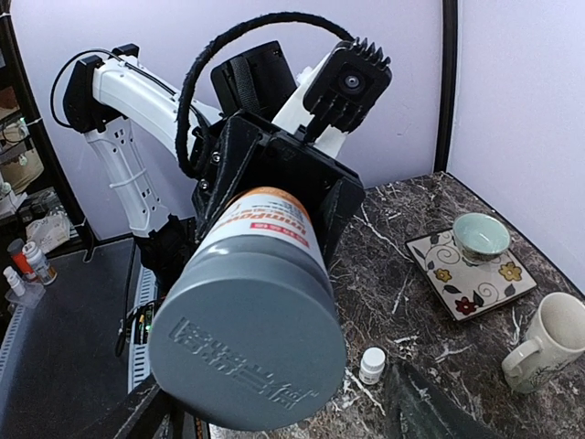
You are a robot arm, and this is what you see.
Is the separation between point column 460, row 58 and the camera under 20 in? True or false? False.
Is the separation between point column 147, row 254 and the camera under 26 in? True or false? True.
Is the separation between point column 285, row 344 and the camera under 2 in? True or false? False.
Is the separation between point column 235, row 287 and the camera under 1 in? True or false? False.
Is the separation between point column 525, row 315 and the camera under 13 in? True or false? False.
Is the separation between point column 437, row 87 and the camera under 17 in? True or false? False.
